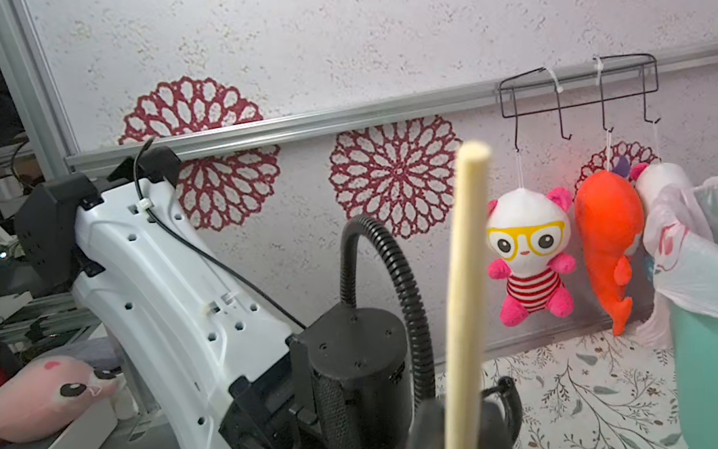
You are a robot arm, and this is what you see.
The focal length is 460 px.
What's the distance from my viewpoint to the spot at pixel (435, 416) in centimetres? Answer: 9.0 cm
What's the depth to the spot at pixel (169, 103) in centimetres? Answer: 68.1 cm
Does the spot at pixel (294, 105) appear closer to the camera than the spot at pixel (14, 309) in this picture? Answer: Yes
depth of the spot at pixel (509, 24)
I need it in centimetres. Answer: 60.9 cm
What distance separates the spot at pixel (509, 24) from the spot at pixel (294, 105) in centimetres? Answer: 32.9 cm
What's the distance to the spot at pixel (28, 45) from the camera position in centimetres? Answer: 65.6 cm
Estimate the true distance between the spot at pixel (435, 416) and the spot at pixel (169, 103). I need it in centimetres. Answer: 67.6 cm
